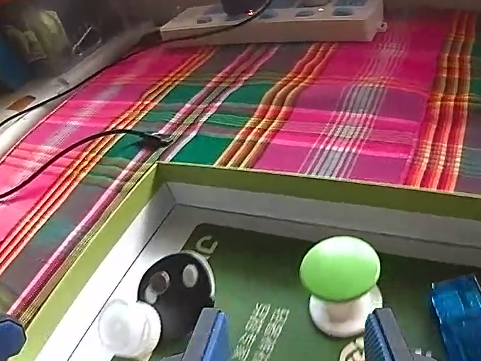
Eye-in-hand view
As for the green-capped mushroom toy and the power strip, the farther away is the power strip.
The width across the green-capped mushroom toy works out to 0.028 m.
